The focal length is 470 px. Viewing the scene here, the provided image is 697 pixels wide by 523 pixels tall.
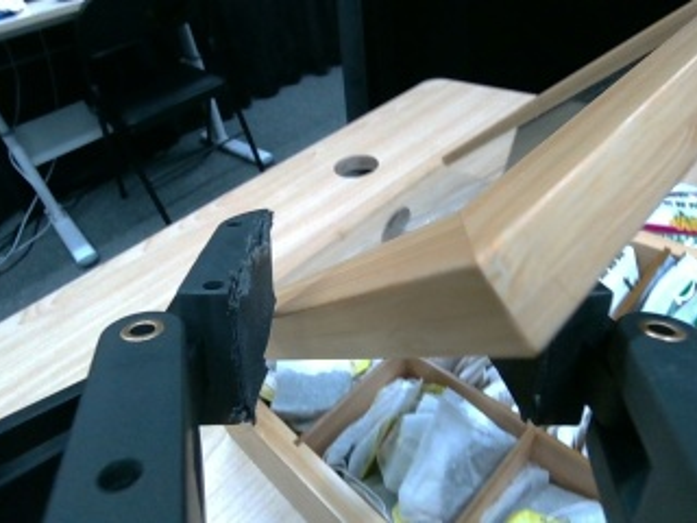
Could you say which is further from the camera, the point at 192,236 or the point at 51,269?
the point at 51,269

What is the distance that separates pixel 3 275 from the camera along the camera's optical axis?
164.7cm

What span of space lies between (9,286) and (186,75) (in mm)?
973

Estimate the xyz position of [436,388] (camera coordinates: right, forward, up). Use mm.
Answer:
(40, 216, -58)

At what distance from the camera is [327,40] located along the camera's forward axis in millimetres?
2838

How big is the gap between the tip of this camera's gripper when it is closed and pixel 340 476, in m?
0.13

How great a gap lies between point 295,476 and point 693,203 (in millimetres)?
378

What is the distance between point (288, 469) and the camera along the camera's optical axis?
0.20m

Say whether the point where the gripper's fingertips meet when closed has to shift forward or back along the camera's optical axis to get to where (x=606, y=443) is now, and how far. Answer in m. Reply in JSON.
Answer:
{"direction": "back", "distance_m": 0.033}

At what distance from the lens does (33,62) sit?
5.952 feet

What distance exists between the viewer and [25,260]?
169.8 cm

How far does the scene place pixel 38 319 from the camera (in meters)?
0.41

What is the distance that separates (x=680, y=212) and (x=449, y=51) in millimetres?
778

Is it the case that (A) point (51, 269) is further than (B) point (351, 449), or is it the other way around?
(A) point (51, 269)

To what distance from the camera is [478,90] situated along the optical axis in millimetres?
639

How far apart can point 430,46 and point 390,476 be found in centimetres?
105.3

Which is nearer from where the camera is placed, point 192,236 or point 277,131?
point 192,236

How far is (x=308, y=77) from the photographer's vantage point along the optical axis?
9.464ft

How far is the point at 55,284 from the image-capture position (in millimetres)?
1567

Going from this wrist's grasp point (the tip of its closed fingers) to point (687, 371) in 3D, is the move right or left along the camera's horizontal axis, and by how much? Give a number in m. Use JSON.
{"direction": "right", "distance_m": 0.043}

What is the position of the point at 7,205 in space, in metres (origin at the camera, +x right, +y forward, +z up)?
(-1.408, 1.915, 0.230)

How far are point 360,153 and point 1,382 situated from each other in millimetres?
405

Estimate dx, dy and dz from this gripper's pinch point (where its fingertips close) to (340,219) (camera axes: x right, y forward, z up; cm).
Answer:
(-1.0, 34.6, 3.6)

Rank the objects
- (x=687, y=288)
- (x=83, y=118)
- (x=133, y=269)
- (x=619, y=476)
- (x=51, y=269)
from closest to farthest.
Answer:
(x=619, y=476) < (x=687, y=288) < (x=133, y=269) < (x=51, y=269) < (x=83, y=118)

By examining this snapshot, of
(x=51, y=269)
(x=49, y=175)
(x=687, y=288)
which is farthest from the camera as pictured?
(x=49, y=175)

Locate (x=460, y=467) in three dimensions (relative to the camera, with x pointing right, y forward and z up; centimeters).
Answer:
(4.7, 19.7, -8.6)
